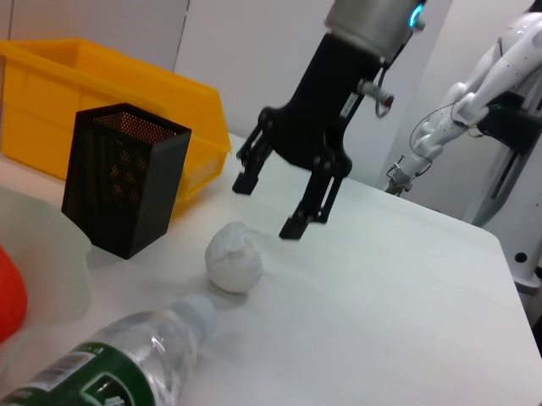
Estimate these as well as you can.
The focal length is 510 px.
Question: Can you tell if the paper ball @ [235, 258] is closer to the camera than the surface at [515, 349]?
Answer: Yes.

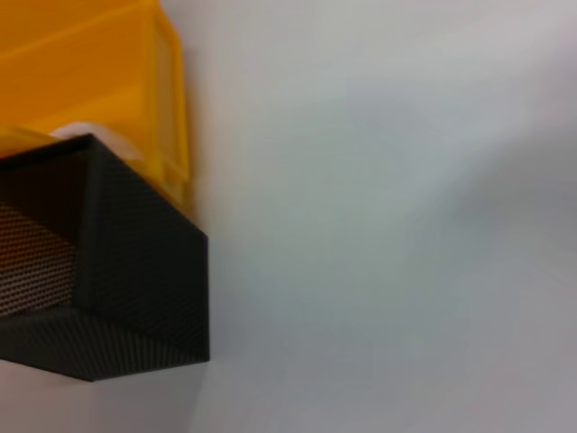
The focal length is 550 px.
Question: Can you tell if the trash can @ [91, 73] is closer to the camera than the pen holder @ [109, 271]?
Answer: No.

